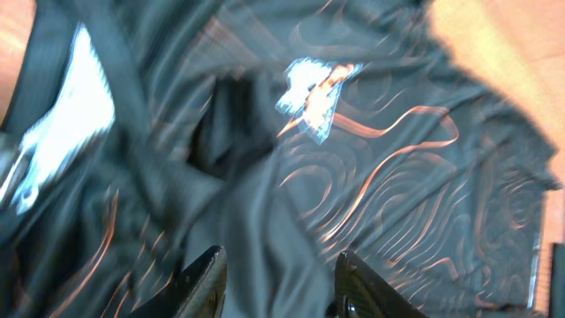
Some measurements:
Measured along the approach axis, the fingertips are short of the dark garment near x=415, y=190 by 17.9 cm.
The horizontal offset in the image from the tool tip to the dark garment near x=415, y=190 is 13.6 cm right.
